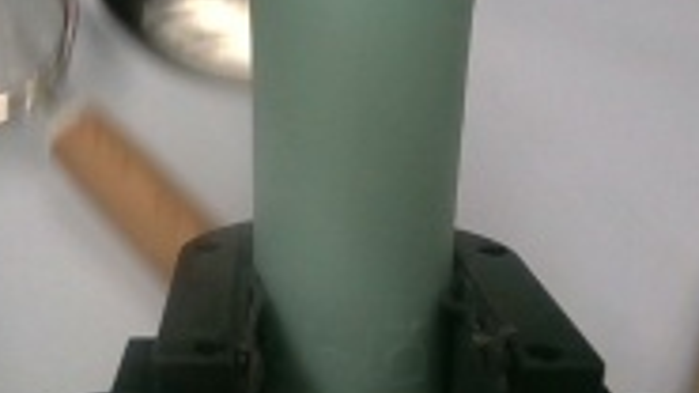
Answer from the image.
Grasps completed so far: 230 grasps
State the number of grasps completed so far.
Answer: 230 grasps
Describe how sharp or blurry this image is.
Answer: The image is soft and low in detail, with the background noticeably blurry.
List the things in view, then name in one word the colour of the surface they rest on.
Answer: White
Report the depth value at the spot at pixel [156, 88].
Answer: The distance from the camera to the spot at pixel [156, 88] is 0.284 m.
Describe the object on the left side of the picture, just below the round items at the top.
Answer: It is a blurry, light brown stick-like object that looks like a wooden handle.
